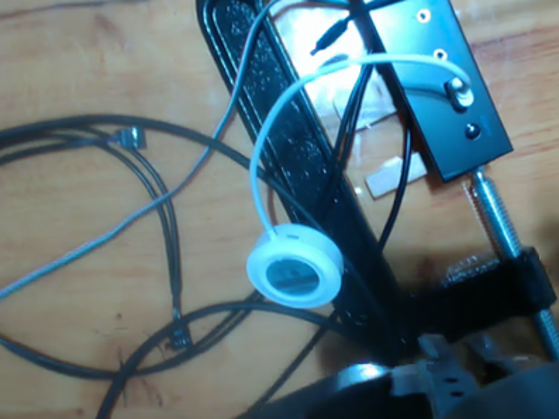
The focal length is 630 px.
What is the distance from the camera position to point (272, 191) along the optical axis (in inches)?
16.97

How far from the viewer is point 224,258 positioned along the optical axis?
442 millimetres

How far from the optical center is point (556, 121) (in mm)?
406

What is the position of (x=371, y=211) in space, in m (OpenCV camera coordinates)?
(0.061, 0.001, 0.424)

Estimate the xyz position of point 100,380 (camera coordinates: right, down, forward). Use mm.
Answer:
(-123, 119, 461)

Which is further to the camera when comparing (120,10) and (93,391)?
(93,391)

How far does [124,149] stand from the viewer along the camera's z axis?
44.0 centimetres

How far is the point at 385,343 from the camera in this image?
1.368 ft

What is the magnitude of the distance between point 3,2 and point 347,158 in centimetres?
24.7

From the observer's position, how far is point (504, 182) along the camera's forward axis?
0.414m

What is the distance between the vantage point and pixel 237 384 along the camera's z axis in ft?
1.481

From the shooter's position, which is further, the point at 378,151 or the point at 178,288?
the point at 178,288

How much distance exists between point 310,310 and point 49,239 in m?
0.184

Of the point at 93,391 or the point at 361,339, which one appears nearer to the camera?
the point at 361,339

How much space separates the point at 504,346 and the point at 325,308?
0.126 m

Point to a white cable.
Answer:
[304, 80]

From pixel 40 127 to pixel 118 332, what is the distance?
148 millimetres

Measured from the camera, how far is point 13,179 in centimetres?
45.2
